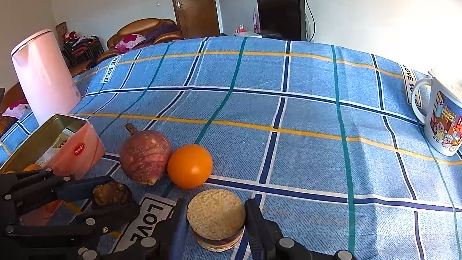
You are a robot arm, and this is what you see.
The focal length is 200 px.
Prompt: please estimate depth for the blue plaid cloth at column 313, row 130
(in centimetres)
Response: around 19.9 cm

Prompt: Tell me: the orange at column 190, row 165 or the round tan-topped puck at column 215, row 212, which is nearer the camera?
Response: the round tan-topped puck

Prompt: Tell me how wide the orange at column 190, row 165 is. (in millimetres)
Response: around 38 mm

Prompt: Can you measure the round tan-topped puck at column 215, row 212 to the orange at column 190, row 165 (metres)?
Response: around 0.057 m

